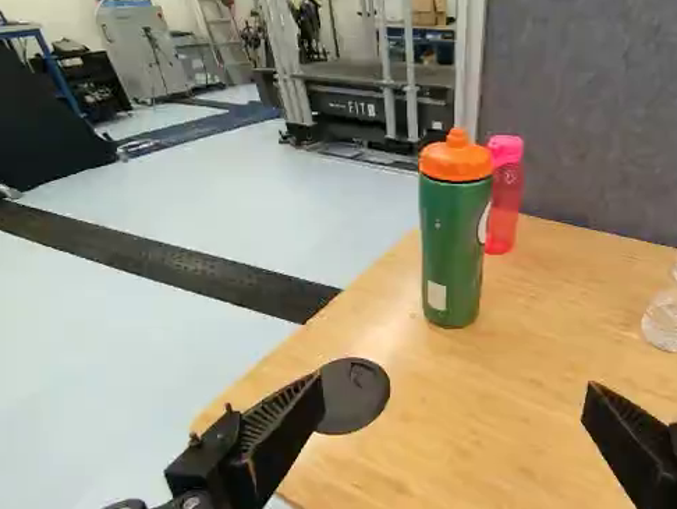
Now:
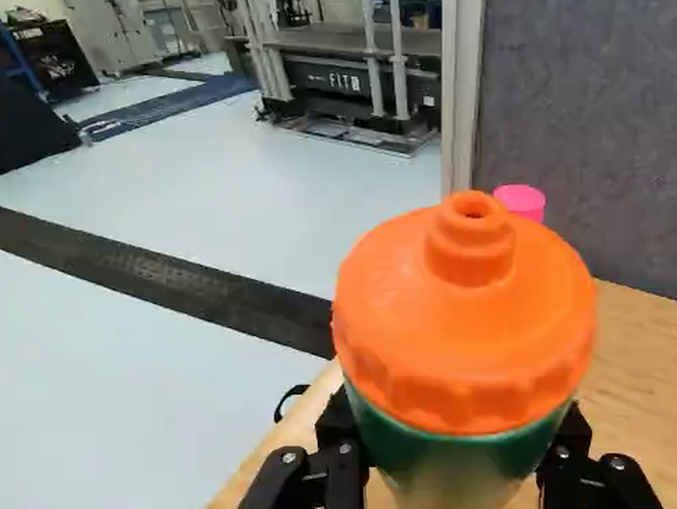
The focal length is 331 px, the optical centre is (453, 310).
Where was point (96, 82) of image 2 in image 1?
[129, 108]
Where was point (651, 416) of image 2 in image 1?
[601, 293]
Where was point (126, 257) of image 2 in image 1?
[162, 253]
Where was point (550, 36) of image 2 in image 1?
[529, 46]
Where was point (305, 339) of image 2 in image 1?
hidden
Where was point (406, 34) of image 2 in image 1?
[417, 68]
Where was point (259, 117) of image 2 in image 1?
[282, 140]
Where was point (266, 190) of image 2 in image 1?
[289, 200]
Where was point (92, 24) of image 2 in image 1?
[129, 56]
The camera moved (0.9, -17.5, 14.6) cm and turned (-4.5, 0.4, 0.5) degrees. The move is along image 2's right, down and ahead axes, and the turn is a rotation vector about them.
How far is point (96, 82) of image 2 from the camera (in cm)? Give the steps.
In image 1: (129, 108)
Lens distortion: too large to triangulate
Depth by eye ~ 369.9 cm
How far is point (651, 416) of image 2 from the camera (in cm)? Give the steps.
In image 1: (601, 293)
Lens distortion: small
With the camera's turn undone = (601, 293) rotated by (4.5, -0.4, -0.5) degrees = (599, 266)
Shift in y = 266 - 416 = -150 px
Pixels from centre = 266 - 310 = -44 px
Depth = (focal length * move down - pixels from centre * move ahead) / shift = (331 * (-17.5) - (-44) * 14.6) / (-150) = (-5792.5 - (-642.4)) / (-150) = -5150.1 / (-150) = 34.3 cm
